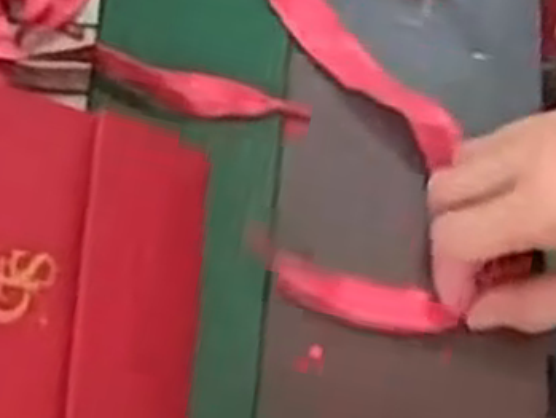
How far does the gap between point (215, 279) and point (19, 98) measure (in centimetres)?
11.0

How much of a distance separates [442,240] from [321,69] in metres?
0.099

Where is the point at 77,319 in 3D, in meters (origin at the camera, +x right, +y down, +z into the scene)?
(-0.073, 0.041, 0.446)

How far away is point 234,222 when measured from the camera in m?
0.497

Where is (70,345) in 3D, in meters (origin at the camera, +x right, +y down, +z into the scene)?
(-0.074, 0.049, 0.442)

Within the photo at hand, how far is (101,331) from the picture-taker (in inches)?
17.82

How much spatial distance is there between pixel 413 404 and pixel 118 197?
147 millimetres

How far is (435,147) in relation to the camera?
0.495 m

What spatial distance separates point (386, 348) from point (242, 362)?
59 millimetres

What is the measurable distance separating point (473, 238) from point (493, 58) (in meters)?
0.098

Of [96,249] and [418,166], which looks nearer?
[96,249]

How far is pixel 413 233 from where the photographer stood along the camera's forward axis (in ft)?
1.638

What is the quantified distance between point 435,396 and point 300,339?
6.1 centimetres

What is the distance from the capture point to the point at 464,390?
49.0 cm

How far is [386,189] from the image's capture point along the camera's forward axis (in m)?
0.503

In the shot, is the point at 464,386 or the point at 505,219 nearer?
the point at 505,219

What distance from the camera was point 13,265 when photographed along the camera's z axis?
17.04 inches

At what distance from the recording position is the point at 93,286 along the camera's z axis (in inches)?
17.80

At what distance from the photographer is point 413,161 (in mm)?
503

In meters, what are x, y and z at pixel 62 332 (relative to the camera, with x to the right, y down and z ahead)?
(-0.077, 0.045, 0.440)

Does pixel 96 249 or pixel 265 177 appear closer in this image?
pixel 96 249
